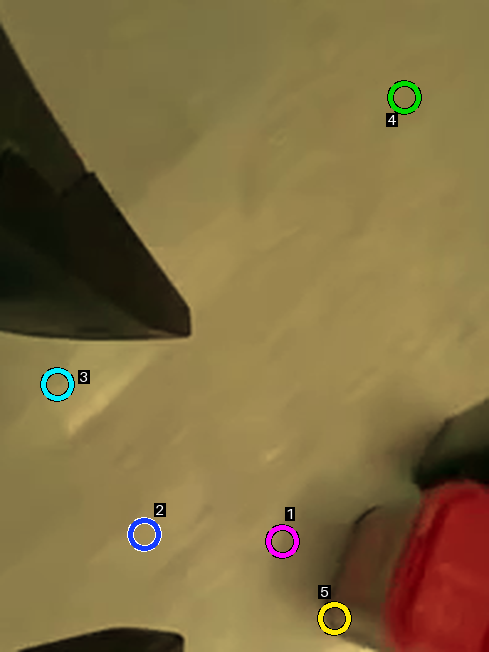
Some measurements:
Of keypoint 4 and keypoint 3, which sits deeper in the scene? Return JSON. {"value": "keypoint 4"}
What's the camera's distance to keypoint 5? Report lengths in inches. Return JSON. {"value_in": 10.0}
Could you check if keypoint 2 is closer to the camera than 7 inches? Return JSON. {"value": false}
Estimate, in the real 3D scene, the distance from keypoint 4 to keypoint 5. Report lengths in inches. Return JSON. {"value_in": 8.3}
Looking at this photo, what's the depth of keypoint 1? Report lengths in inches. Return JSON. {"value_in": 10.8}
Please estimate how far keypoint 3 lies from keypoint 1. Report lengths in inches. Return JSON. {"value_in": 3.8}
